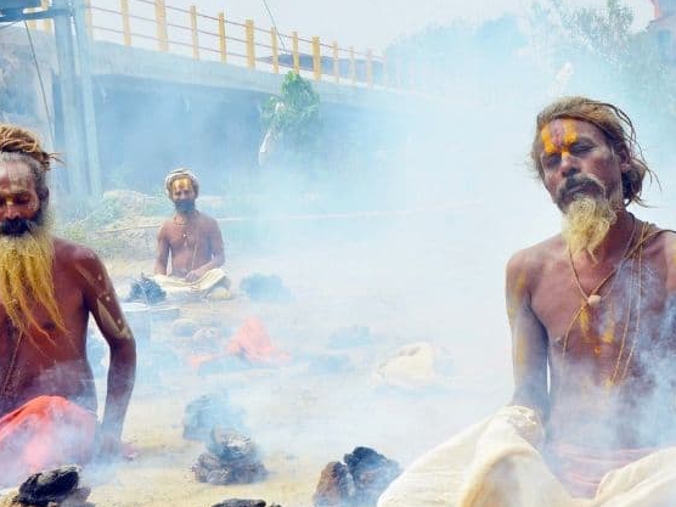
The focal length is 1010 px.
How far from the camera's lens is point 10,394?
512 centimetres

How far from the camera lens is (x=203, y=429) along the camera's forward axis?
5.82m

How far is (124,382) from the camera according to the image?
528cm

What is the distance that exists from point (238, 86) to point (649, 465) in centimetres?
2219

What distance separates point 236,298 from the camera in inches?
435

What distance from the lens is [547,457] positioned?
3634 millimetres

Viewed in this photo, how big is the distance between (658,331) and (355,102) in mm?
25868

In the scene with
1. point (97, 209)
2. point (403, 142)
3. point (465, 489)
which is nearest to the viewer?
point (465, 489)

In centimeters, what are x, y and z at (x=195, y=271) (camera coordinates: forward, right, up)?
(1089, -152, -20)

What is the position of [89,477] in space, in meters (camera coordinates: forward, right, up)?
(4.99, -1.21, -1.10)

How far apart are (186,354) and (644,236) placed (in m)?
5.46

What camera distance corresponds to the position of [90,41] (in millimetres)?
19668

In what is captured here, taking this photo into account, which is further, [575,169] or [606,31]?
[606,31]

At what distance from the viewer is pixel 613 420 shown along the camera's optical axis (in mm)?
3558

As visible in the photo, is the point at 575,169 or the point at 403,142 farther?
the point at 403,142

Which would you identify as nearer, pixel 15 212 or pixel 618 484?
pixel 618 484

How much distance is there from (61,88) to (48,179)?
1148 centimetres

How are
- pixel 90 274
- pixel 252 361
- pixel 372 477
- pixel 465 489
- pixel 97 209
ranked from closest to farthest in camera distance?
pixel 465 489 < pixel 372 477 < pixel 90 274 < pixel 252 361 < pixel 97 209

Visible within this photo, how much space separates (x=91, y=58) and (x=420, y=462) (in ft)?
57.2

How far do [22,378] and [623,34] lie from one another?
18357 millimetres

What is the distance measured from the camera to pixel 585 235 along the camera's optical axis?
363 cm

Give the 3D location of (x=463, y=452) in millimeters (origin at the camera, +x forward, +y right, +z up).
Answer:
(3612, 455, -720)

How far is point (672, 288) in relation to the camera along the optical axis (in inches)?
137
